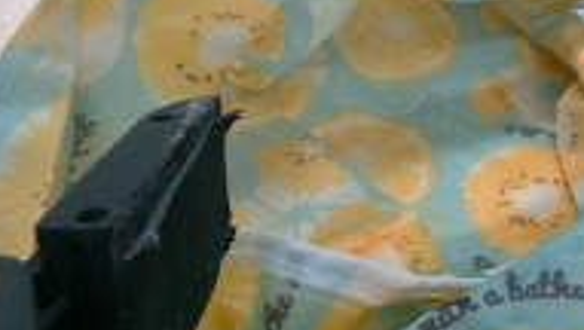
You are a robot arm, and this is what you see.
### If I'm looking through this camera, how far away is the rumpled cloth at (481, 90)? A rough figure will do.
24 centimeters.

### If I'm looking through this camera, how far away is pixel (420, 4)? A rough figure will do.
25 centimeters.

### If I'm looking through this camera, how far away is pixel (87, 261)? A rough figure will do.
7 centimeters.

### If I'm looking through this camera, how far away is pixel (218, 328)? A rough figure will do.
14 centimeters.

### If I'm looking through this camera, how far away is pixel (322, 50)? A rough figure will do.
24 centimeters.

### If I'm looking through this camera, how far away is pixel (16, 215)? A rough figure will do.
14 centimeters.

